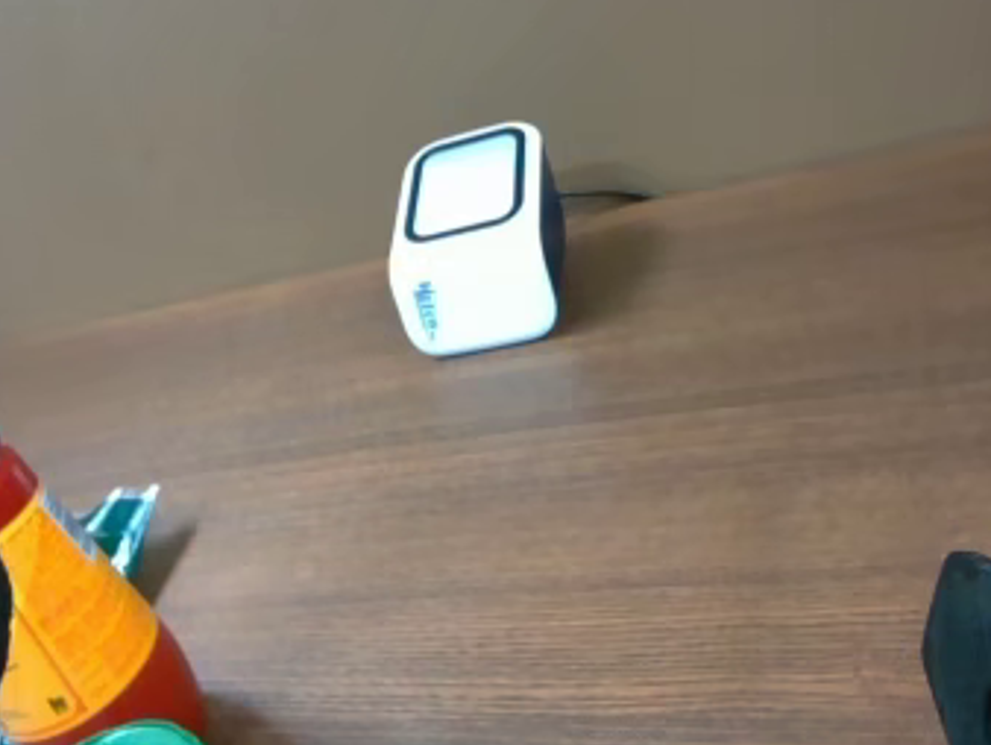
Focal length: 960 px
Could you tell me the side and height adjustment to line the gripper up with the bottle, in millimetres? 122 millimeters to the left; 185 millimeters down
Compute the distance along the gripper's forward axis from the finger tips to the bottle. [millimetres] About 150 millimeters
